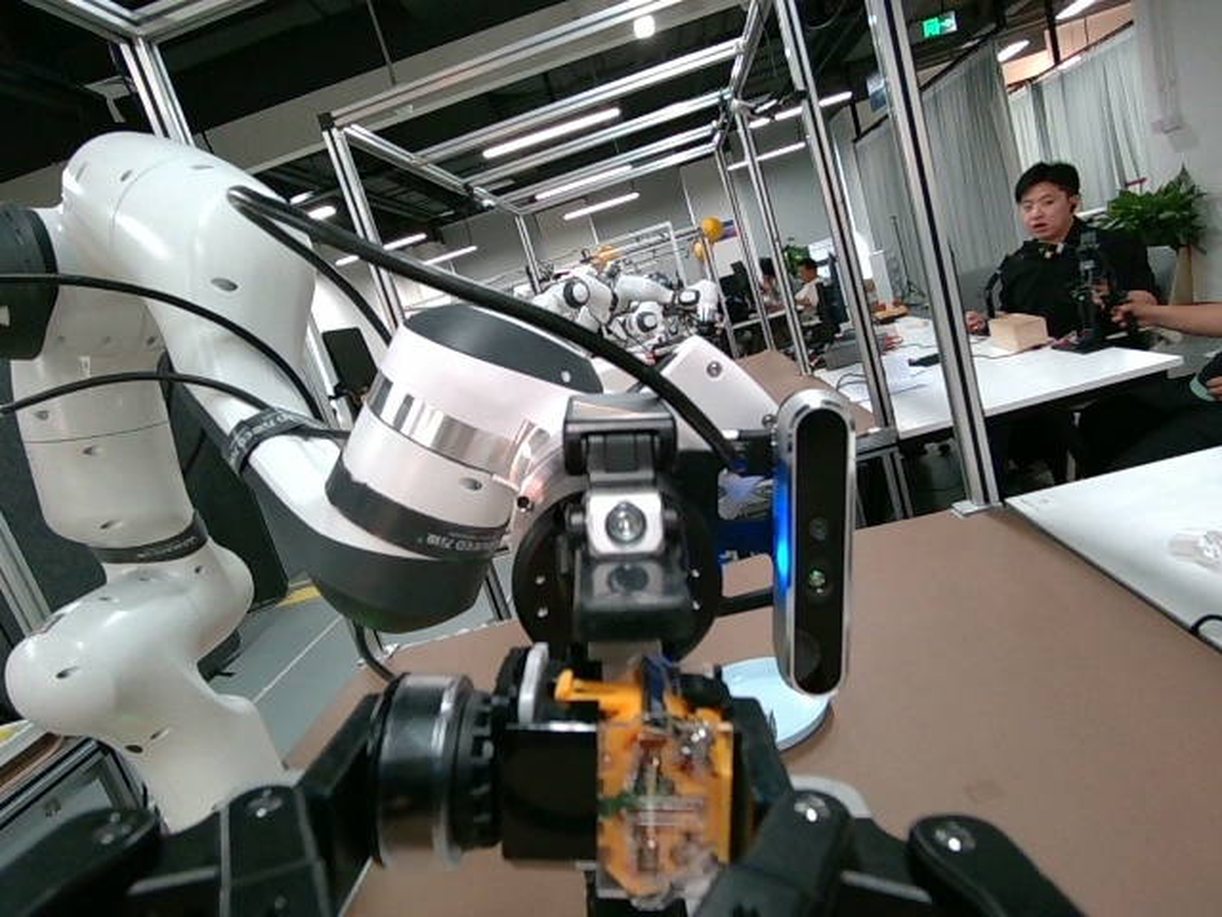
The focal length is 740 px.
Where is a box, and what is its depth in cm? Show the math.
Pixel: (1012, 333)
Edges: (990, 333), (1047, 333)
Size in the image = 1047 - 990 = 57 px
Real size ~ 19.3 cm
Depth = focal length * real size / size in the image = 740 * 19.3 / 57 = 250.6 cm
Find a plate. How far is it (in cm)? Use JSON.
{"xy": [795, 715], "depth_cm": 82.6}
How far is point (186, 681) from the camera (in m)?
0.654
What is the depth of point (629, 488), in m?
0.180
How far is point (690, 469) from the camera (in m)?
0.247
